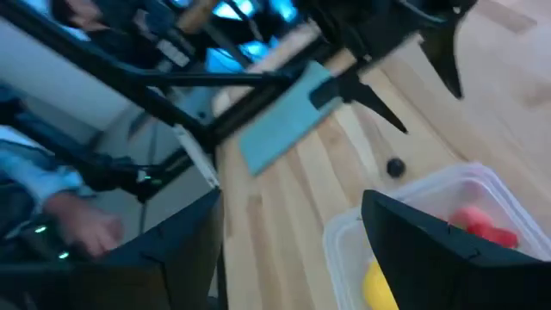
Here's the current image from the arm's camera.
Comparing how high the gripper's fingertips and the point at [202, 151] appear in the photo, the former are lower.
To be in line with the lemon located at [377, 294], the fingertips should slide 88 mm to the right.
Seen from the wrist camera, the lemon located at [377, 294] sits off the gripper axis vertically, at 163 mm down.
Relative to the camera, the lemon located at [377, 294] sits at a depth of 267 mm.
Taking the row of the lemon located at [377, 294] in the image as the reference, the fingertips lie above it.
